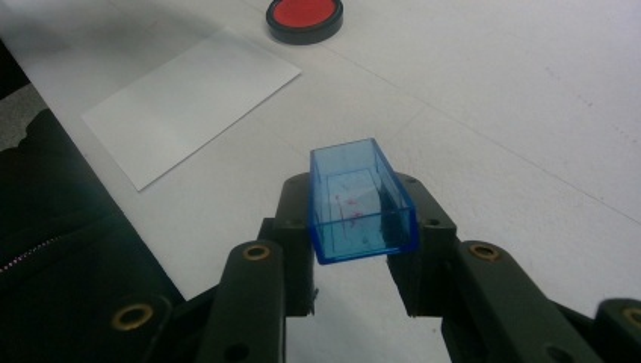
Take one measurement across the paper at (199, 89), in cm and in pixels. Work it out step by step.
Actual span ≈ 14.4 cm
Endpoints: (111, 153), (257, 48)
Span in pixels = sqrt((257 - 111)^2 + (153 - 48)^2) = 180 px
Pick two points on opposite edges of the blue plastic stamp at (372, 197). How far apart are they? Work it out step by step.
Actual span ≈ 2.4 cm
Endpoints: (311, 207), (405, 192)
Span in pixels = sqrt((405 - 311)^2 + (207 - 192)^2) = 95 px
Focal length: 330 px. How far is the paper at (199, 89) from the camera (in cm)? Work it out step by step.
Depth = focal length * actual span / span in pixels = 330 * 14.4 / 180 = 26.4 cm
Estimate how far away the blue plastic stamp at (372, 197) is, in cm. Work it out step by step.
Depth = focal length * actual span / span in pixels = 330 * 2.4 / 95 = 8.3 cm
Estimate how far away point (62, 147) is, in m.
0.275
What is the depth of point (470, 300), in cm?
6.1
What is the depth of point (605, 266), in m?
0.166
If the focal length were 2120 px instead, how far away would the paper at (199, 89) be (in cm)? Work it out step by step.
Depth = focal length * actual span / span in pixels = 2120 * 14.4 / 180 = 169.6 cm
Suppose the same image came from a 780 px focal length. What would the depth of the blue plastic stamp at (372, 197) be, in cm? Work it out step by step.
Depth = focal length * actual span / span in pixels = 780 * 2.4 / 95 = 19.7 cm
